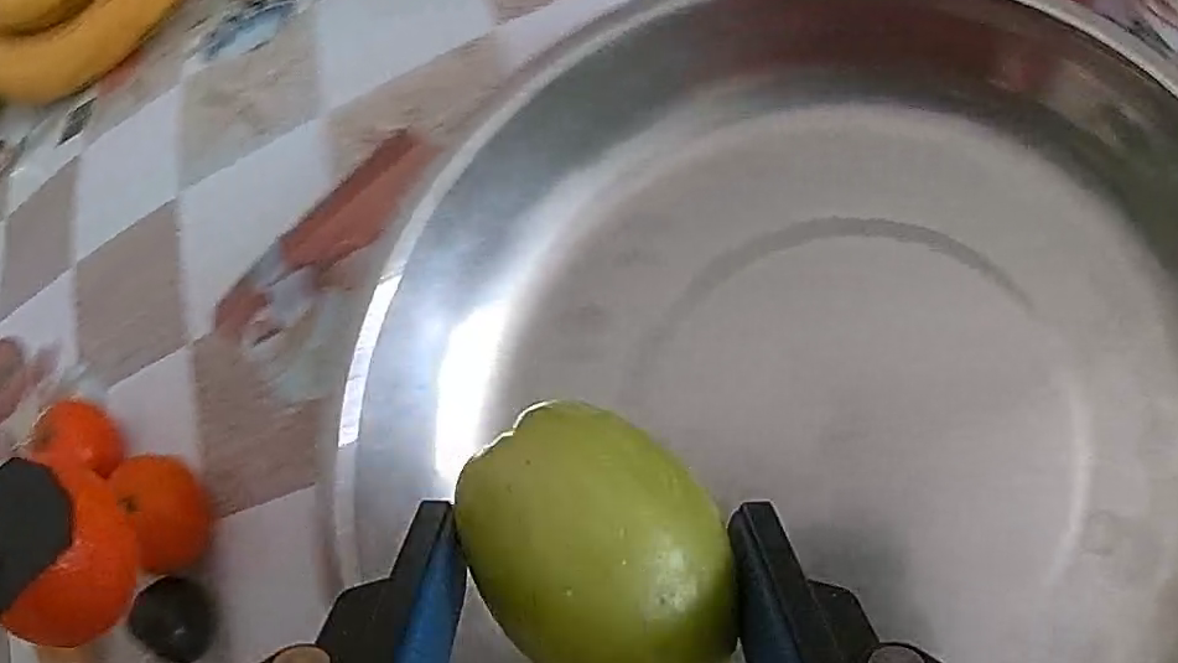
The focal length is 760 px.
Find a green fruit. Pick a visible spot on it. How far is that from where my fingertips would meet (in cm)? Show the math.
Where the fingertips would meet: pixel (594, 536), depth ≈ 12.9 cm
Green fruit: pixel (606, 568), depth ≈ 9.5 cm
Forward = object depth − fingertip depth = 9.5 − 12.9 = -3.4 cm
Right of the fingertips ≈ 0.1 cm
Down from the fingertips ≈ -0.5 cm
Distance = √(forward² + right² + down²) = √((-3.4)² + 0.1² + (-0.5)²) = 3.4 cm
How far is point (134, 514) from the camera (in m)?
0.18
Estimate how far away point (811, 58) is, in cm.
18.2
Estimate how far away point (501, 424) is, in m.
0.19
